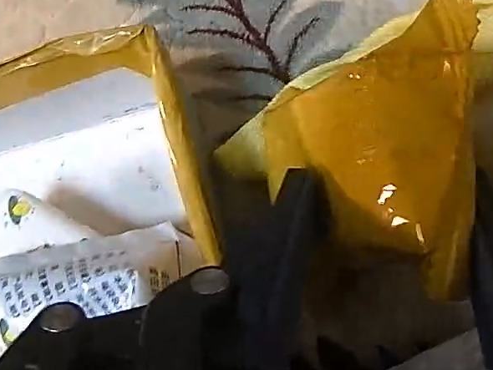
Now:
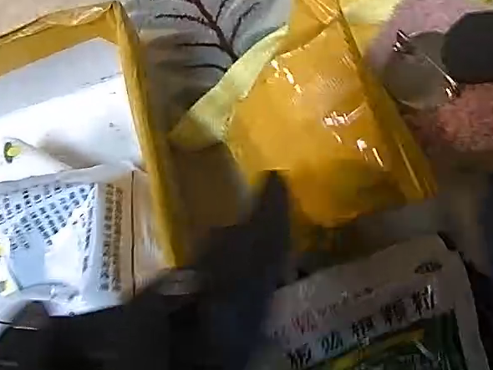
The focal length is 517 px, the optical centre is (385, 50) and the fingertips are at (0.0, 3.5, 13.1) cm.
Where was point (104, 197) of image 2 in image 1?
[147, 289]
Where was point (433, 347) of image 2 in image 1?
out of view
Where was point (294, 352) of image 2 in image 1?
out of view
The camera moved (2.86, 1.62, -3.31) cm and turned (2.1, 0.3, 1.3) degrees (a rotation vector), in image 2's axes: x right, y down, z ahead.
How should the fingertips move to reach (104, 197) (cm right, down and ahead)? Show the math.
In image 1: (147, 289)
Lens distortion: too large to triangulate
Depth by eye ≈ 12.9 cm
Right of the camera ≈ -8.1 cm
Down from the camera ≈ 4.3 cm
From the fingertips = (right, down, depth) - fingertips = (-8.1, 4.3, 12.9) - (0.0, 3.5, 13.1) = (-8.1, 0.8, -0.2) cm
Between the fingers? no
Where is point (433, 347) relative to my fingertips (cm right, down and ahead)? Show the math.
In image 1: out of view, so can't triangulate
Depth by eye ≈ 13.7 cm
Right of the camera ≈ 1.4 cm
Down from the camera ≈ 9.0 cm
From the fingertips = (right, down, depth) - fingertips = (1.4, 9.0, 13.7) - (0.0, 3.5, 13.1) = (1.4, 5.5, 0.6) cm
Between the fingers? no
